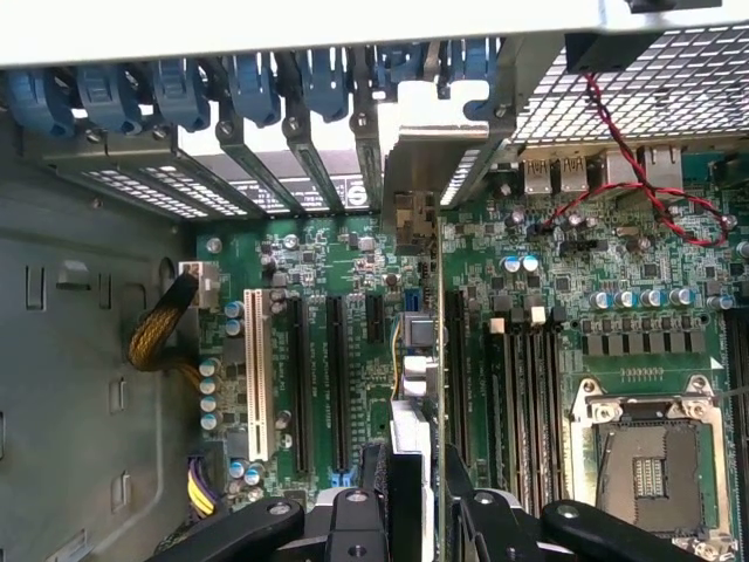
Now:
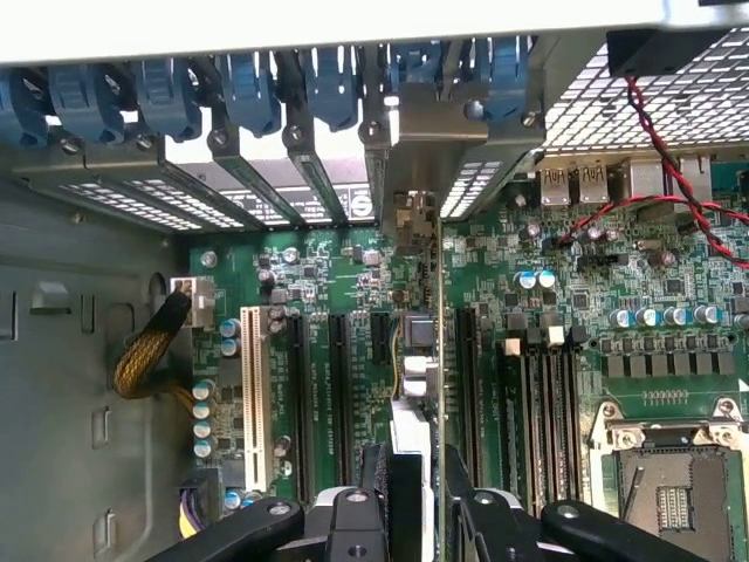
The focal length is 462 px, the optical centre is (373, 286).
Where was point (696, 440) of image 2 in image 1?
[670, 414]
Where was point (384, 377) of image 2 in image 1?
[378, 356]
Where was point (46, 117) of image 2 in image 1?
[72, 110]
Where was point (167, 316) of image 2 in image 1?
[177, 295]
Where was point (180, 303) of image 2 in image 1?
[188, 284]
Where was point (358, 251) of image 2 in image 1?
[354, 237]
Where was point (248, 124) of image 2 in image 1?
[252, 116]
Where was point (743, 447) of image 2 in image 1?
[714, 420]
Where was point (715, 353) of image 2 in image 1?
[688, 332]
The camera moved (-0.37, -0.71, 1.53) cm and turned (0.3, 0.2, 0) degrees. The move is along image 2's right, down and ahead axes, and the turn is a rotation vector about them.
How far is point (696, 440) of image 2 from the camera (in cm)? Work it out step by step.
Match in image 1: (670, 414)
Lens distortion: small
Corrected for the turn = (670, 414) rotated by (-0.3, -0.2, 0) degrees = (668, 416)
Parallax in x = 668 - 696 = -28 px
Pixels from centre = 668 - 373 = 295 px
Depth = (focal length × move right - pixels from centre × move ahead) / parallax = (462 × (-0.37) - 295 × 1.53) / (-28) = (-170.94 - 451.35) / (-28) = -622.29 / (-28) = 22.2 cm
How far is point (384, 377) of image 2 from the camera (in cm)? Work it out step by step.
Match in image 1: (378, 356)
Lens distortion: small
Corrected for the turn = (378, 356) rotated by (-0.3, -0.2, 0) degrees = (376, 358)
Parallax in y = 358 - 377 = -19 px
Pixels from centre = 358 - 286 = 72 px
Depth = (focal length × move down - pixels from centre × move ahead) / parallax = (462 × (-0.71) - 72 × 1.53) / (-19) = (-328.02 - 110.16) / (-19) = -438.18 / (-19) = 23.1 cm
